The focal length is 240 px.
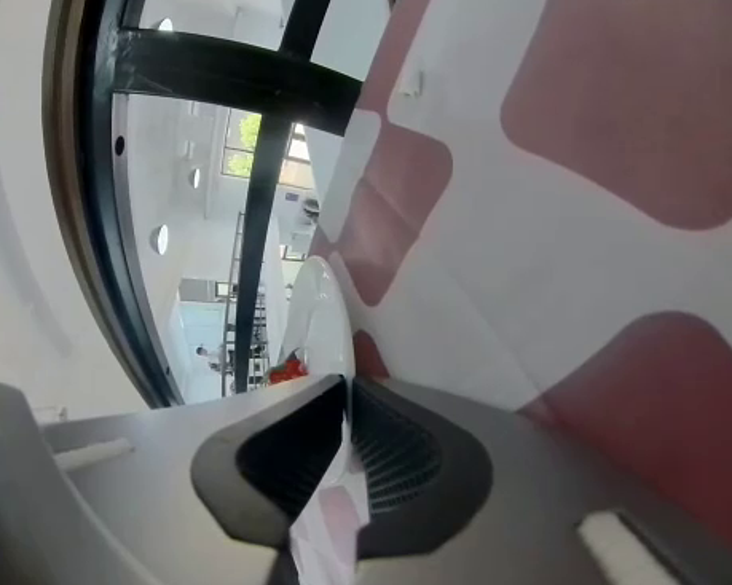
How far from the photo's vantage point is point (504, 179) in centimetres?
6.2

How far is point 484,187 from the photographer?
6.9 centimetres

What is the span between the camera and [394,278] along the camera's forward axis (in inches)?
4.41

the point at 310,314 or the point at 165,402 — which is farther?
the point at 165,402

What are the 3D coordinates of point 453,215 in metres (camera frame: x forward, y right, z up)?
(0.081, 0.032, 0.027)

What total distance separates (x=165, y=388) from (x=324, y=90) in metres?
0.689

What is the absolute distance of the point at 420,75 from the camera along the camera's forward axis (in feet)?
0.299

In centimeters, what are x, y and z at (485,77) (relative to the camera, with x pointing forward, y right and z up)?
(6.2, 4.4, 7.5)

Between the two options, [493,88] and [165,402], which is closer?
[493,88]

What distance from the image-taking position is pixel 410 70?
0.097 meters

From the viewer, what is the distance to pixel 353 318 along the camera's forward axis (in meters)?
0.150

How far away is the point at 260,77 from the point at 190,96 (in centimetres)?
7.6

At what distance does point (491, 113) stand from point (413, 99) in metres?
0.053

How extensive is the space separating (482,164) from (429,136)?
0.034 m

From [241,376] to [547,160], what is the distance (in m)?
0.657

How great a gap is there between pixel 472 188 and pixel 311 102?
230 millimetres

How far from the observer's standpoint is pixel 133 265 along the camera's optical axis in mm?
261

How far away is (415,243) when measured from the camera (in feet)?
0.326

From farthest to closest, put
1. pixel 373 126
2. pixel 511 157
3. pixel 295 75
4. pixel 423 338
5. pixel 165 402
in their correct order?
pixel 165 402, pixel 295 75, pixel 373 126, pixel 423 338, pixel 511 157

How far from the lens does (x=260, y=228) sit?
29.4 cm

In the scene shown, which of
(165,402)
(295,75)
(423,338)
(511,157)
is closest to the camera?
(511,157)

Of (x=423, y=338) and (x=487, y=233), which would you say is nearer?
(x=487, y=233)

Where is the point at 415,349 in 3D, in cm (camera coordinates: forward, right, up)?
(9.8, 2.0, -2.4)
